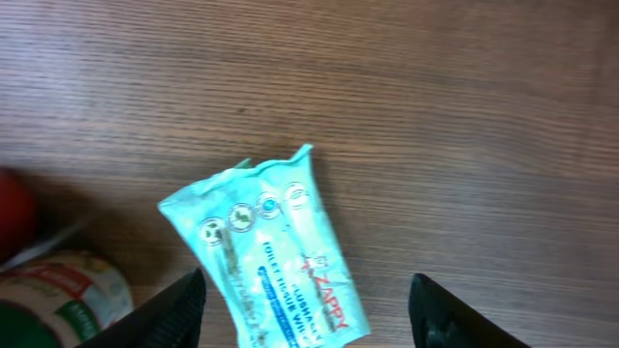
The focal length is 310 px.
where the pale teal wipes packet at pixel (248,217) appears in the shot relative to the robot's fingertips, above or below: above
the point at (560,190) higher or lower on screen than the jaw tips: higher
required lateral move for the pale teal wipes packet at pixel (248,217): left
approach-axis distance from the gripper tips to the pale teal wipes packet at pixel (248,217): 62 millimeters
